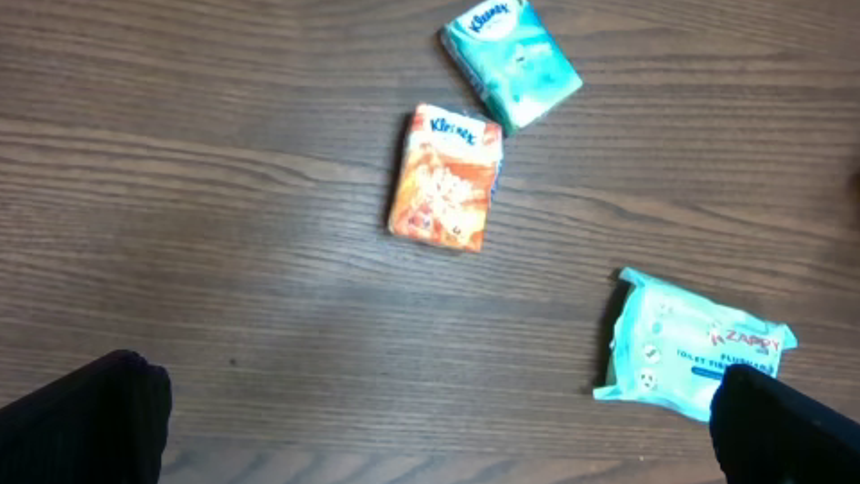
Distance from the claw tips to the orange packet @ (452, 160) is estimated at twenty-three centimetres.
To be level with the teal packet @ (681, 336), the gripper must still advance twenty centimetres.
Measured against the claw, the teal packet @ (681, 336) lies right.
